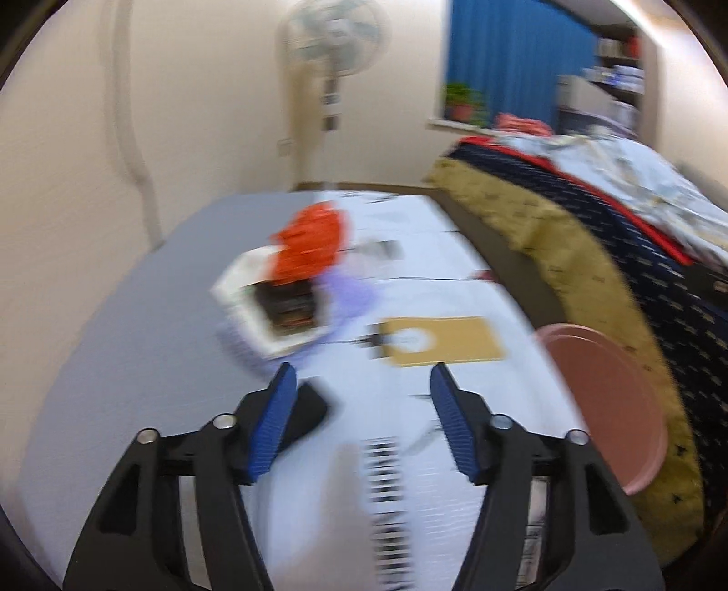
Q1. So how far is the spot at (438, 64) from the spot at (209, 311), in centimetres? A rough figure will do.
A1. Around 161 centimetres.

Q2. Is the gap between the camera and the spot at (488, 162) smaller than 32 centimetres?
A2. Nope.

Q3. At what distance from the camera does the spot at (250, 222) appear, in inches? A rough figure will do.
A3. Somewhere near 17 inches.

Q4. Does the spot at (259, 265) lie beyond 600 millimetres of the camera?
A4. Nope.

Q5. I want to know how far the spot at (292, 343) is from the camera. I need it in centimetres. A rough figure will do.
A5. It's 20 centimetres away.

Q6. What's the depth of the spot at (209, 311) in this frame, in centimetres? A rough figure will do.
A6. 25 centimetres.

